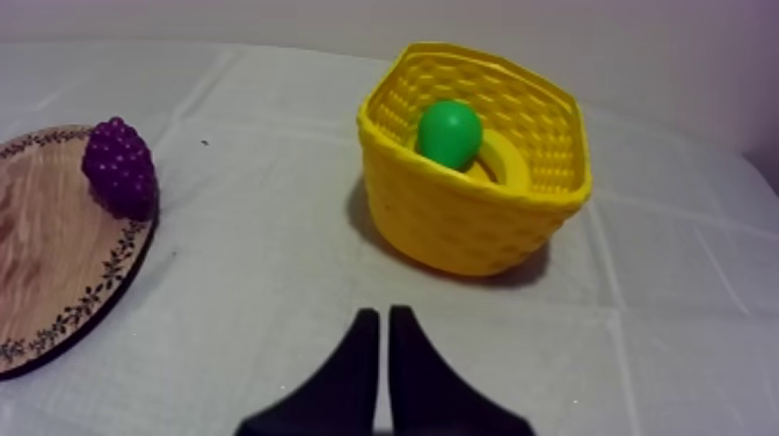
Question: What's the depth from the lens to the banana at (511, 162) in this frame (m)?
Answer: 0.427 metres

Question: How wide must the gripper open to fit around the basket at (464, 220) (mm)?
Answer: 163 millimetres

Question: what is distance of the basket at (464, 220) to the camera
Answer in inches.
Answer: 11.7 inches

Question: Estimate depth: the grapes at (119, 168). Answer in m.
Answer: 0.301 metres

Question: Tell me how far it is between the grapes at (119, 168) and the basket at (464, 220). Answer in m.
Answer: 0.264 metres

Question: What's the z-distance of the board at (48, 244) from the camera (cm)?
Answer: 29.2 centimetres

